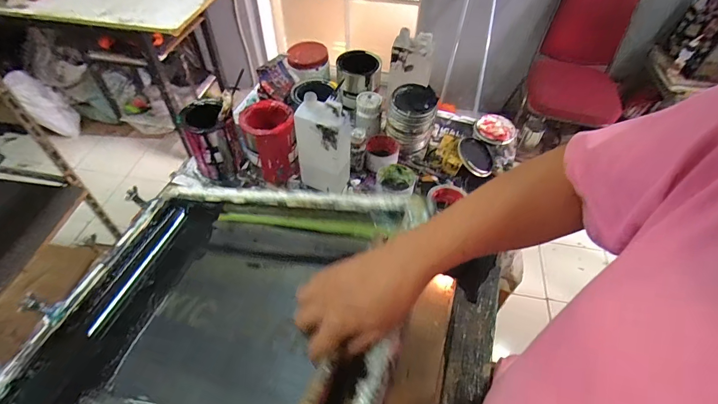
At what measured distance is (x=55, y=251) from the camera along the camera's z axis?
181.1cm

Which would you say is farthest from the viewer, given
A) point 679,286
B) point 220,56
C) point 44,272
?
point 220,56

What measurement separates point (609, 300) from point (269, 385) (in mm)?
386

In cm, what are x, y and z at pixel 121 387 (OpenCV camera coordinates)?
(-33.1, 25.9, 50.9)

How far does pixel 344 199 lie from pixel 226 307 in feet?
0.802

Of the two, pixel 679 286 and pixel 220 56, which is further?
pixel 220 56

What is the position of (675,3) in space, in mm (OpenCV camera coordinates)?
(1640, -1026, 1888)

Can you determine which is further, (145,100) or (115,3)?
(145,100)

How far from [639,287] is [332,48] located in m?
2.441

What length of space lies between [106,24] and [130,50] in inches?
5.77

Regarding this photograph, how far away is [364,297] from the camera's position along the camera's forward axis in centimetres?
34.3

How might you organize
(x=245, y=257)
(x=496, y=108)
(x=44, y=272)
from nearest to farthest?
(x=245, y=257) < (x=44, y=272) < (x=496, y=108)

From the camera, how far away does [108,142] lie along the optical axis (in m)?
2.117

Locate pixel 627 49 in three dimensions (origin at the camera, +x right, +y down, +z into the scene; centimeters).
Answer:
(151.4, -85.6, 205.3)

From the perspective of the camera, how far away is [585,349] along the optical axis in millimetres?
262

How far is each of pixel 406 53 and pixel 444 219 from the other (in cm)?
58.5

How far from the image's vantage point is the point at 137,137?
214.9cm

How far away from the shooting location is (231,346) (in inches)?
20.01

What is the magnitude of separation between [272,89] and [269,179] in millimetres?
201

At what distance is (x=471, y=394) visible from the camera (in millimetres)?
588

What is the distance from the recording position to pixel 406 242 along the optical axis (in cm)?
36.3

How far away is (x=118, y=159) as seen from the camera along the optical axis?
2.017 m

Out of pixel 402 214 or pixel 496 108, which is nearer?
pixel 402 214
